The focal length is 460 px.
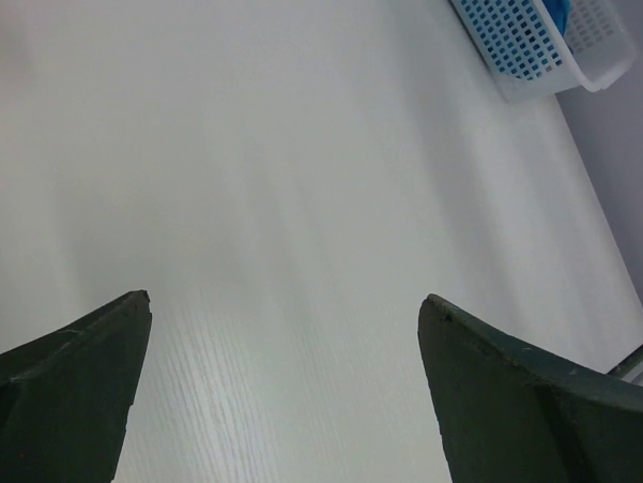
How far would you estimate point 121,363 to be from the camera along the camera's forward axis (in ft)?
0.40

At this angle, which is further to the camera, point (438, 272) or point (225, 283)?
point (438, 272)

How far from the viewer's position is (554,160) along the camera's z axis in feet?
2.34

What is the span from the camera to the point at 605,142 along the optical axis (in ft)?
2.58

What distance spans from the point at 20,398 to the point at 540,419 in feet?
0.29

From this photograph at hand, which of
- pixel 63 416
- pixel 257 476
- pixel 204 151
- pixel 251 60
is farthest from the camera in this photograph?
pixel 251 60

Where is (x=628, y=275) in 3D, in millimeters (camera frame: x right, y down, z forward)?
(475, 54, 759)

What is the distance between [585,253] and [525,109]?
0.22 meters

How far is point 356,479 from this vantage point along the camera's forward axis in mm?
350

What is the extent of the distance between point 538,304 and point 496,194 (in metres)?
0.14

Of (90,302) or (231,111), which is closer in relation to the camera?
(90,302)

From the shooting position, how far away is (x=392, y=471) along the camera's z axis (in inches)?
14.64

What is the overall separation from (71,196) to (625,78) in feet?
2.69

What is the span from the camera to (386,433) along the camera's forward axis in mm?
379

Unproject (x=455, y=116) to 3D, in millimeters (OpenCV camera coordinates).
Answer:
(162, -154, 585)

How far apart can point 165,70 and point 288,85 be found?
119 mm

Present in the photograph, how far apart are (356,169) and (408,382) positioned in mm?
200

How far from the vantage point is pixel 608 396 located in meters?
0.07

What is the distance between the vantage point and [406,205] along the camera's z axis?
0.48 m

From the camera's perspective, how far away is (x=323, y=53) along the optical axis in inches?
18.54

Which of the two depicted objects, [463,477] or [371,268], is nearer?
[463,477]

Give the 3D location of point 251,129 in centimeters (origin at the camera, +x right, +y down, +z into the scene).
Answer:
(-5.9, -9.4, 38.6)

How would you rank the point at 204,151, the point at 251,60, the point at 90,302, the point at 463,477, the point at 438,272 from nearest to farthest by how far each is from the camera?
the point at 463,477
the point at 90,302
the point at 204,151
the point at 251,60
the point at 438,272
